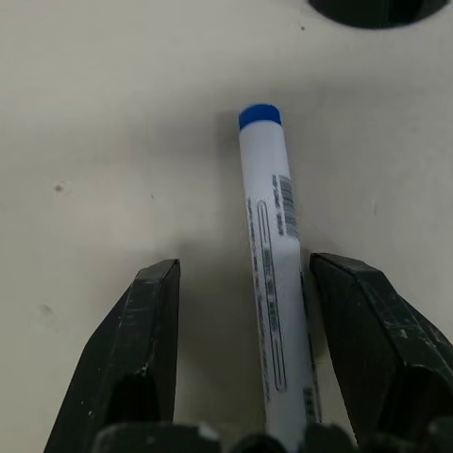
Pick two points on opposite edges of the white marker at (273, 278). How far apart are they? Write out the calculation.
Actual size ≈ 1.2 cm
Edges: (254, 280), (299, 276)
Apparent size = √((299 - 254)² + (280 - 276)²) = 45 px
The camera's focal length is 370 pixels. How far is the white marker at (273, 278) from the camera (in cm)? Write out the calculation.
Distance = focal length × actual size / apparent size = 370 × 1.2 / 45 = 9.9 cm
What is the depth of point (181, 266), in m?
0.12
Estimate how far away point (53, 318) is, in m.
0.12
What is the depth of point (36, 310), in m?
0.12
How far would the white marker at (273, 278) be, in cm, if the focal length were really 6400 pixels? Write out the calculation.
Distance = focal length × actual size / apparent size = 6400 × 1.2 / 45 = 170.7 cm
